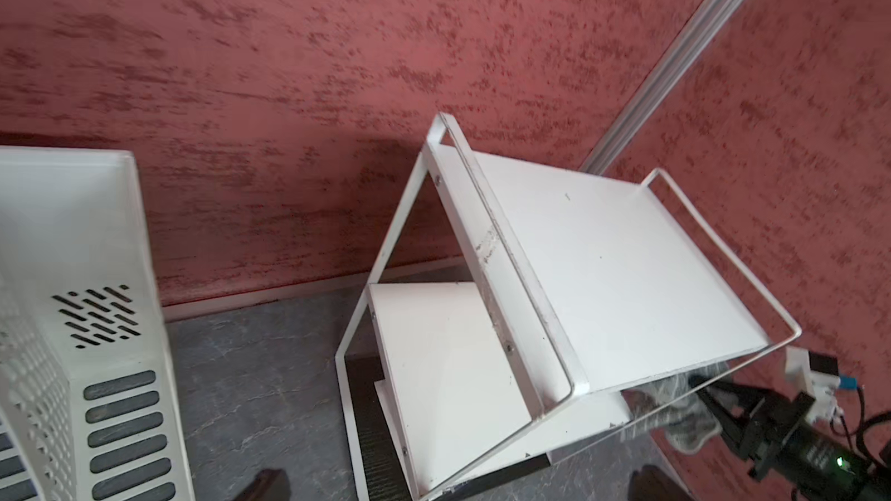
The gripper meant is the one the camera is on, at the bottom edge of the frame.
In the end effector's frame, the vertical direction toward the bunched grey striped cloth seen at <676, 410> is down.
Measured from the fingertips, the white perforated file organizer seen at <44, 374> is 42 cm away.
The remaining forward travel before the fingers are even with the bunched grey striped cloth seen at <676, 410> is 26 cm.
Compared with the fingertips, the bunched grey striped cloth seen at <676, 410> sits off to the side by 26 cm right.
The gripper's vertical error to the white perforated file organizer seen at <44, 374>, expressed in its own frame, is 13 cm down.
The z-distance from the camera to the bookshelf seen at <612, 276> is 29 cm.
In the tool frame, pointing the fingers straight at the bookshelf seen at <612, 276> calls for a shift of 12 cm right and 4 cm down.
